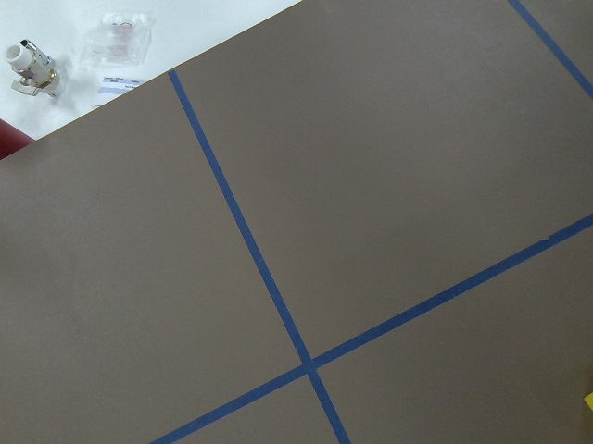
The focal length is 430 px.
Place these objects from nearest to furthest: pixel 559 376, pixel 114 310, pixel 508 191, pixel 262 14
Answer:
pixel 559 376 → pixel 508 191 → pixel 114 310 → pixel 262 14

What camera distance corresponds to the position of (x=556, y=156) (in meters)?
0.451

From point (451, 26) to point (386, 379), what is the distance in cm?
40.8

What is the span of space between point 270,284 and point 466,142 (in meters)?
0.263

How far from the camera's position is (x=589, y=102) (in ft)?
1.511

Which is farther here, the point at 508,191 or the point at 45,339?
the point at 45,339

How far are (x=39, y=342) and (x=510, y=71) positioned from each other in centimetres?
61.1

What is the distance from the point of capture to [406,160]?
1.556 ft

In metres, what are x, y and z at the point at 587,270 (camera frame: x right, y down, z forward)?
(0.284, 0.046, 0.417)

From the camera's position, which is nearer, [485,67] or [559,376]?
[559,376]

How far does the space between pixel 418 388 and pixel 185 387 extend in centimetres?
23.4

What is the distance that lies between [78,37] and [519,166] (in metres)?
0.684

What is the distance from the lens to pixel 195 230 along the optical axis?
49.0cm

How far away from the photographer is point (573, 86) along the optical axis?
0.468 metres

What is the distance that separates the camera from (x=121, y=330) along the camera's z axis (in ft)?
1.547

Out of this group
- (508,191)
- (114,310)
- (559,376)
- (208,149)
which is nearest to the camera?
(559,376)

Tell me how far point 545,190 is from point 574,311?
0.124 m

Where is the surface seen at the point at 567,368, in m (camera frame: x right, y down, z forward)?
(0.252, 0.135, 0.398)

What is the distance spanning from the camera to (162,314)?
47.0 centimetres

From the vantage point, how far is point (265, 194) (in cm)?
48.9

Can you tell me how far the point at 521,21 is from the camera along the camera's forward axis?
1.631ft

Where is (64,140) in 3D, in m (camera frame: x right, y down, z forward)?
(-0.296, -0.107, 0.549)
